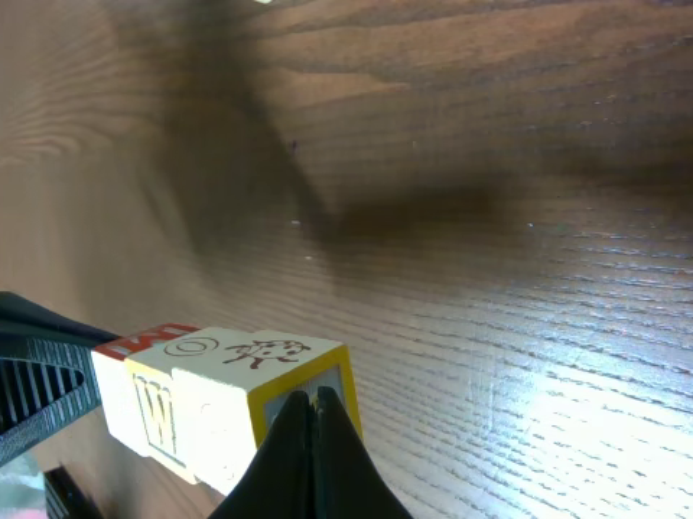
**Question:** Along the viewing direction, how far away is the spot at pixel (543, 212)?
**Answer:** The spot at pixel (543, 212) is at a depth of 5.6in.

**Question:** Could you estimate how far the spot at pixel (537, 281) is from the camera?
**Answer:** The scene depth at the spot at pixel (537, 281) is 5.7in.

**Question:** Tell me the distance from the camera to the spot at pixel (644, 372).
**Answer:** The depth of the spot at pixel (644, 372) is 5.1in.

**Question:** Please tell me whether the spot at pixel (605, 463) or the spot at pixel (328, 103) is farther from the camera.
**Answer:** For the spot at pixel (605, 463) versus the spot at pixel (328, 103), the deeper object is the spot at pixel (328, 103).

